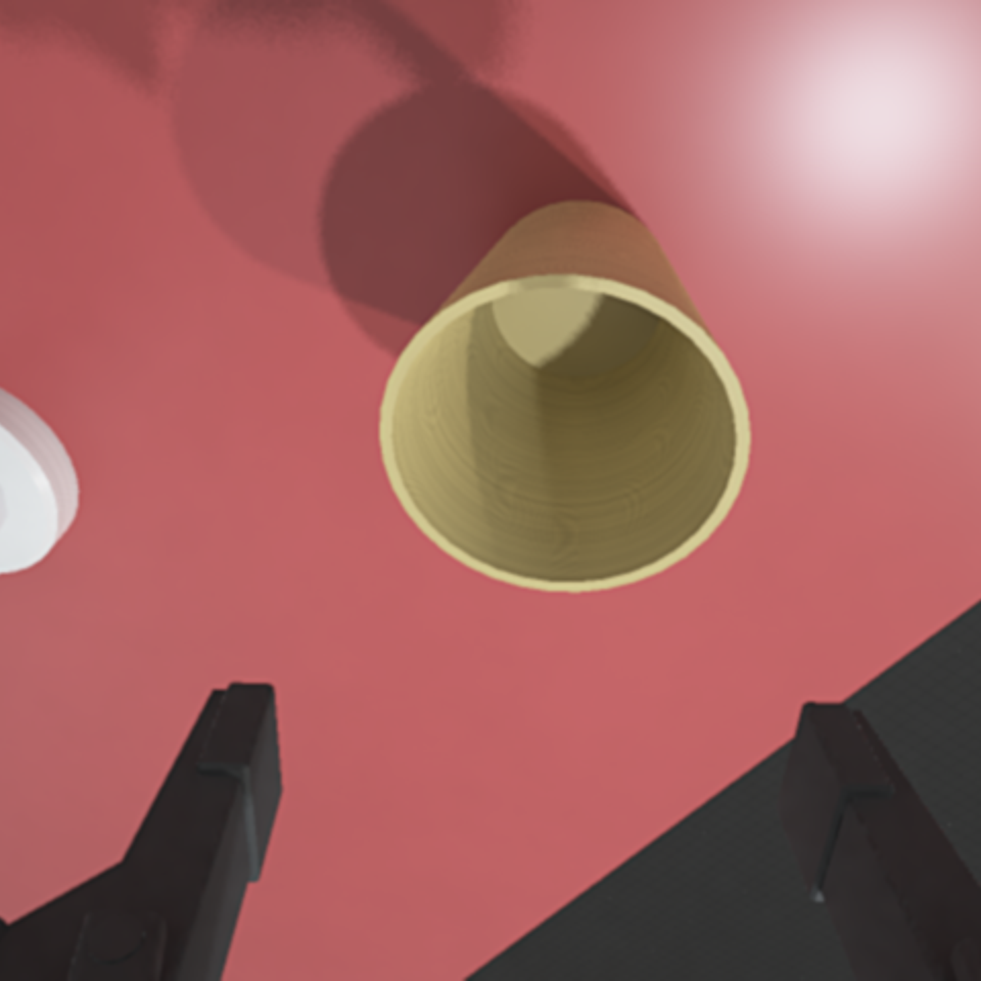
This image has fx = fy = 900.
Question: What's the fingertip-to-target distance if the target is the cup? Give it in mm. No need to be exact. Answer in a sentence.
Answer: The cup lies roughly 199mm from the fingertips.

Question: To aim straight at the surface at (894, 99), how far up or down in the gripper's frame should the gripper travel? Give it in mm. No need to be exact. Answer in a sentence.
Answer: Looking through the wrist camera, the vertical separation between the gripper's forward line and the surface at (894, 99) is 66mm up.

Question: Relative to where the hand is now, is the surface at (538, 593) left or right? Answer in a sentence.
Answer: To center on the surface at (538, 593), the arm must translate right.

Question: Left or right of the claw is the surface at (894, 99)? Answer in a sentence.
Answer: Horizontally, the surface at (894, 99) is offset from the gripper to the right.

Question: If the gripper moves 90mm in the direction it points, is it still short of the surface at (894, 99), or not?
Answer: Yes

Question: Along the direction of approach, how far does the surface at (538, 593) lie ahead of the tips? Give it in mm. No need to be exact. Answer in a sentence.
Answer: The gripper's remaining advance to be level with the surface at (538, 593) is 233mm.

